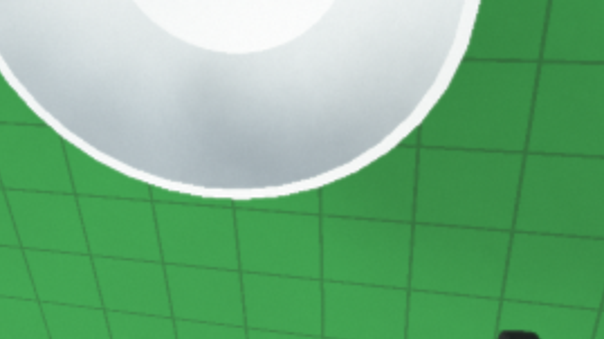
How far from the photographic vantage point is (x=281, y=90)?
8.23 inches

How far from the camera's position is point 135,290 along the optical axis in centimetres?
28.7

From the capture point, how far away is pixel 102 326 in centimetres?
30.4

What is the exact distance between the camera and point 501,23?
7.92 inches

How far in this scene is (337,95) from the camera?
0.201 metres
